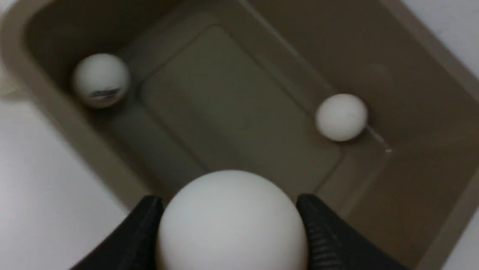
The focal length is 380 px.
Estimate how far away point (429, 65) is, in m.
0.276
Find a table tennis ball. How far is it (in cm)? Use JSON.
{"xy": [231, 227], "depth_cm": 9.5}
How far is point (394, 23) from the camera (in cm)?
27.5
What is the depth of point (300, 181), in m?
0.323
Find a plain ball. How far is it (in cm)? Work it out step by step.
Pixel: (341, 117)
Edges: (315, 118), (368, 118)
Span in pixels = 368 - 315 = 53 px
True span: about 4.3 cm
Depth = focal length * true span / span in pixels = 380 * 4.3 / 53 = 30.8 cm
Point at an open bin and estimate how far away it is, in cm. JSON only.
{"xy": [54, 113], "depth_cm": 20.5}
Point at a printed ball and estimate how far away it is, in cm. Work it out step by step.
Pixel: (101, 79)
Edges: (75, 93), (127, 67)
Span in pixels = sqrt((127 - 75)^2 + (93 - 67)^2) = 58 px
True span: about 4.1 cm
Depth = focal length * true span / span in pixels = 380 * 4.1 / 58 = 26.9 cm
